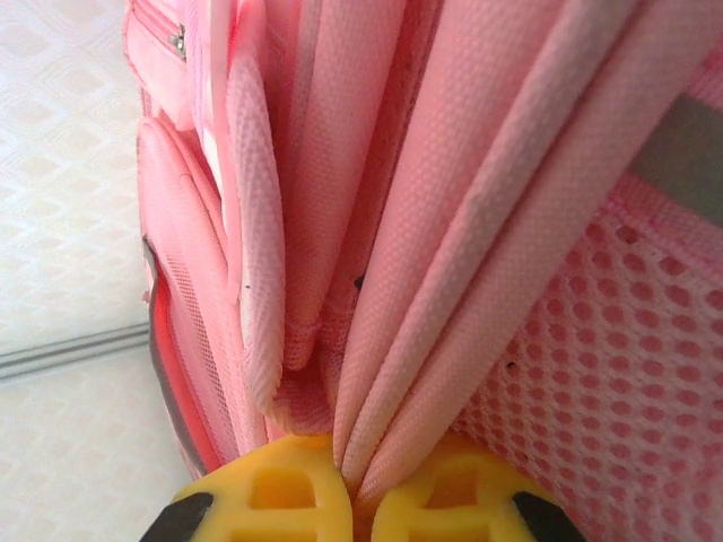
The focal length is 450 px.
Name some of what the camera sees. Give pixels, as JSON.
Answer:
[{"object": "mesh panel", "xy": [633, 373]}]

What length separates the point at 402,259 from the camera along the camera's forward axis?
6.1 centimetres

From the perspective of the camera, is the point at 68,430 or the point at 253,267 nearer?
the point at 253,267

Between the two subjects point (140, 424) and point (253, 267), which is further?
point (140, 424)

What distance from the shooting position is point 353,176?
0.070 metres

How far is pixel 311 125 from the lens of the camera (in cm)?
6.7

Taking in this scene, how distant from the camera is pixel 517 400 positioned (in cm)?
7.1

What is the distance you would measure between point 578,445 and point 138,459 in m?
0.788

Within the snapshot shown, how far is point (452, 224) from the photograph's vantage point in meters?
0.055

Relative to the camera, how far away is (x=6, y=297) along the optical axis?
1.743 ft

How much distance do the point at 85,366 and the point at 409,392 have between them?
0.824 metres

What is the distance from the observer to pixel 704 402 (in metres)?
0.057

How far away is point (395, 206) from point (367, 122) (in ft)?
0.050

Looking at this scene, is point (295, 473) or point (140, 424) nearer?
point (295, 473)

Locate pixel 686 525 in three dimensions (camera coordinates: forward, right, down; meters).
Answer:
(0.061, 0.045, 0.035)

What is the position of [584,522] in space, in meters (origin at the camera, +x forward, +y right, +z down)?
(0.070, 0.035, 0.039)

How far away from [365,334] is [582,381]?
0.032 metres

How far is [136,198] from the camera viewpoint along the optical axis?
49.0 centimetres
